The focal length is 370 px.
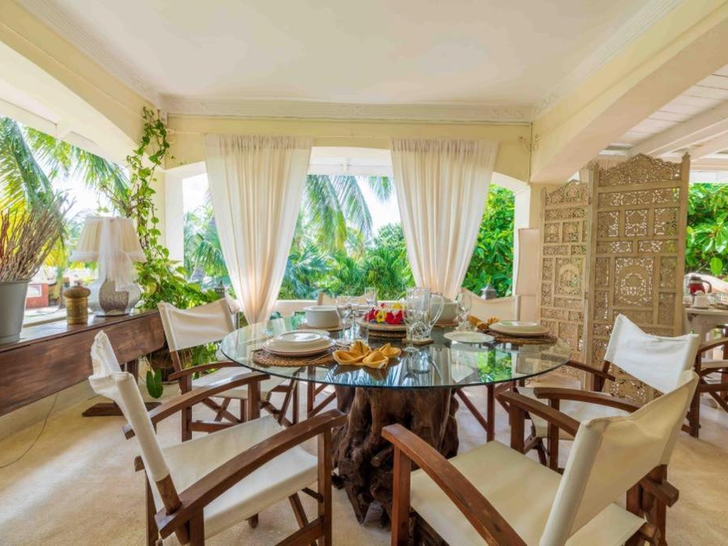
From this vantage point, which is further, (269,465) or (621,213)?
(621,213)

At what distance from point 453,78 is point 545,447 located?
2829mm

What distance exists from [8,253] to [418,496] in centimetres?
203

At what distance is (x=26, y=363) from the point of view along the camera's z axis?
1.84 m

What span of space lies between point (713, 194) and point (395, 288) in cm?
476

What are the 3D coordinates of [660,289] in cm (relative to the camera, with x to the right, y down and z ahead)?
(210, 12, 258)

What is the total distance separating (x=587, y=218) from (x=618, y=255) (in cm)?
41

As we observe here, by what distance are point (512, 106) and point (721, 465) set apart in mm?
3203

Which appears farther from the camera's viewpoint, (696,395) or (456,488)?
(696,395)

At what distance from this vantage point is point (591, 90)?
2841mm

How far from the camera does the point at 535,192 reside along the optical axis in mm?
3867

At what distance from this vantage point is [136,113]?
3.38 m

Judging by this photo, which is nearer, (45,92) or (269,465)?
(269,465)

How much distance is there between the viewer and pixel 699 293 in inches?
115

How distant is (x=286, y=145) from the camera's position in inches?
147

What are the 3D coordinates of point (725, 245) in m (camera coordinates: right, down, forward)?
(4.92, -0.37, 4.92)

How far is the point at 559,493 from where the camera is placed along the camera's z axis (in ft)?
2.22

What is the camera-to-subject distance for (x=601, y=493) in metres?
0.73

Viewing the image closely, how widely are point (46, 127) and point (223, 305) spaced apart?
2.38m

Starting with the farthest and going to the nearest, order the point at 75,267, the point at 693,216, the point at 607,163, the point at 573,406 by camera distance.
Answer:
the point at 693,216, the point at 607,163, the point at 75,267, the point at 573,406

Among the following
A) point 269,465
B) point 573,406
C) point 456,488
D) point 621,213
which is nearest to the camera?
point 456,488

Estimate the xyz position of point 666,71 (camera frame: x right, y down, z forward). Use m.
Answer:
(1.85, -1.23, 2.23)

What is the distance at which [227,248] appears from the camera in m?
3.81
